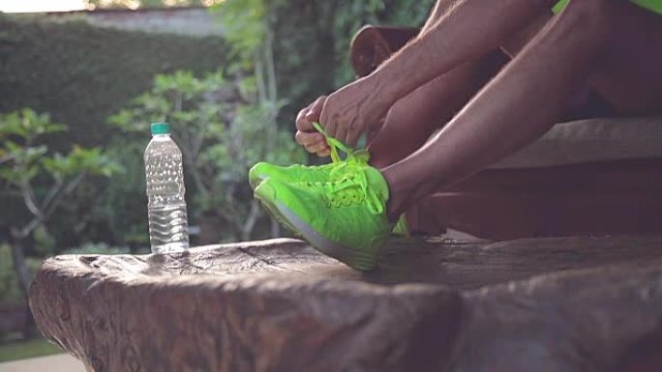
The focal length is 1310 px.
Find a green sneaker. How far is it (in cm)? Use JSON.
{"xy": [334, 214], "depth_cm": 242.6}
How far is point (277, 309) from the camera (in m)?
1.856
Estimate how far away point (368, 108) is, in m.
2.545
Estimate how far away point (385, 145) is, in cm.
301.7
